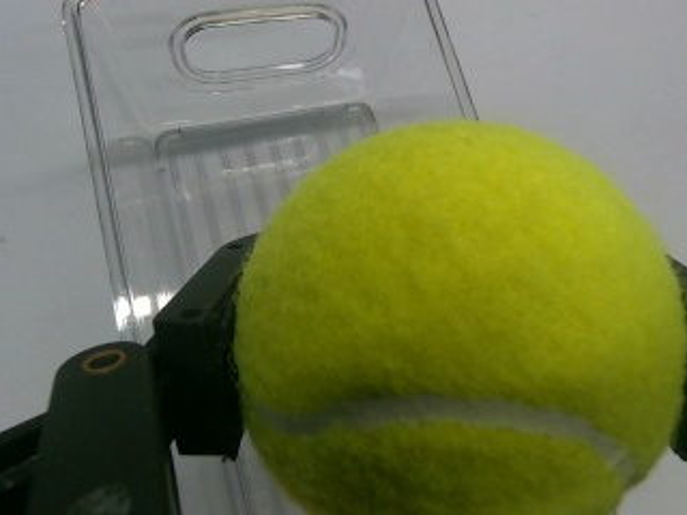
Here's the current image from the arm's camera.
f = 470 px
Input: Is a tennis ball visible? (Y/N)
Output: Y
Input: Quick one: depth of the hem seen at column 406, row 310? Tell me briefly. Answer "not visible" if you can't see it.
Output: not visible
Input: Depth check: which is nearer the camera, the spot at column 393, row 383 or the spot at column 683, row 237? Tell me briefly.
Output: Going with the spot at column 393, row 383.
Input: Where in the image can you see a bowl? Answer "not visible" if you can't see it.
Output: not visible
